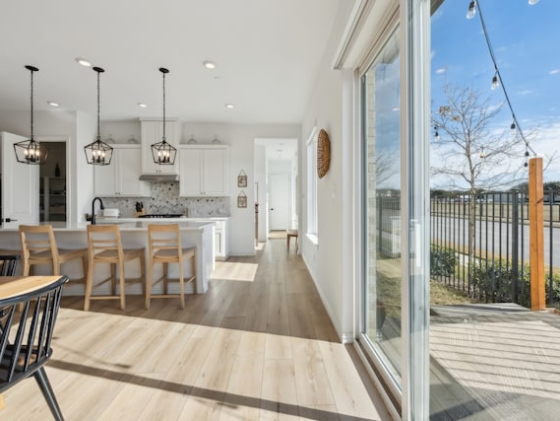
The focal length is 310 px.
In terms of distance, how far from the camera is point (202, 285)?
3961 mm

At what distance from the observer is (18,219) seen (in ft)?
17.0

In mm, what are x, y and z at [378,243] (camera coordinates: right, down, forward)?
(686, 225, 2124)

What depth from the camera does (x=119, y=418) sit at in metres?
1.67

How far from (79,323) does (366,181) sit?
9.64 feet

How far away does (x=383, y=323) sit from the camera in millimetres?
2061

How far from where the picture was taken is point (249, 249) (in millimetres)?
6543

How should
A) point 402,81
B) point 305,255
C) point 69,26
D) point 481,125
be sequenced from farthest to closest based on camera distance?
1. point 305,255
2. point 69,26
3. point 402,81
4. point 481,125

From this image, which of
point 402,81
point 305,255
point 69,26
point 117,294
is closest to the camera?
point 402,81

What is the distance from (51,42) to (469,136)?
4.04m

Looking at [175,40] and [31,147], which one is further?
[31,147]

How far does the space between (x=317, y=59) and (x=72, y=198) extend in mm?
4821

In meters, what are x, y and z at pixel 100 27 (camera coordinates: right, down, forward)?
(-1.69, -1.73, 2.98)

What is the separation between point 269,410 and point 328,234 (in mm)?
1800

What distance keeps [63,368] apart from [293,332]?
5.58ft

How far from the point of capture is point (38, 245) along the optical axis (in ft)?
11.6

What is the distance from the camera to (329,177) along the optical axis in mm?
3126

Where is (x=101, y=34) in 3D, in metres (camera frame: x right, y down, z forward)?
(-1.75, -1.73, 3.10)

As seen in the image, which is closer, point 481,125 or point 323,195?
point 481,125

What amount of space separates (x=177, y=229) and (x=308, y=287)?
6.12 feet

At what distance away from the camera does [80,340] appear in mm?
2616

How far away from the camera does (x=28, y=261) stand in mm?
3279

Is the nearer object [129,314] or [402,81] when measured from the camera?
[402,81]
